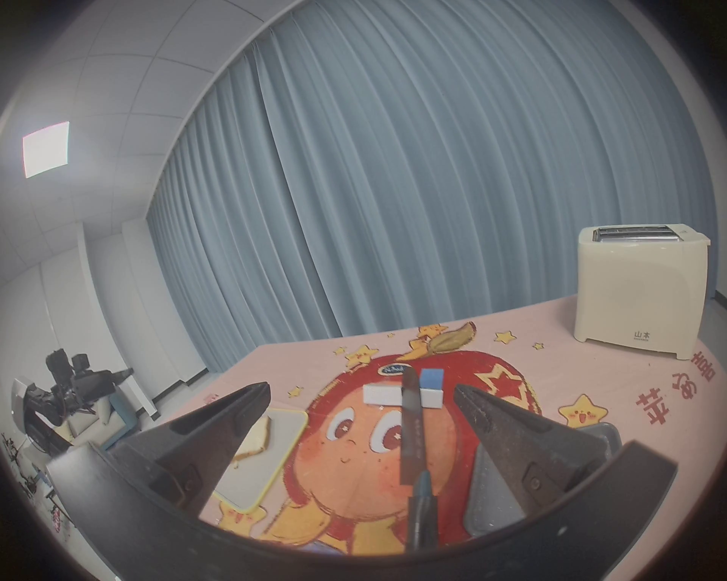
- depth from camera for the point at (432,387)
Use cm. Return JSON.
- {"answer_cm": 27.5}
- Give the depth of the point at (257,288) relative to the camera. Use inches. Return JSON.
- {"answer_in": 53.9}
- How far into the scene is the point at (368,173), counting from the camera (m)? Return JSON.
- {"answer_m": 0.827}
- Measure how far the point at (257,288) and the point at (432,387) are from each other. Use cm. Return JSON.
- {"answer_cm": 142.7}
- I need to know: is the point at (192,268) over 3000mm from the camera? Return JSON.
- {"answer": false}
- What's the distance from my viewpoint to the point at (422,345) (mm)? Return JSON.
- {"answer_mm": 403}
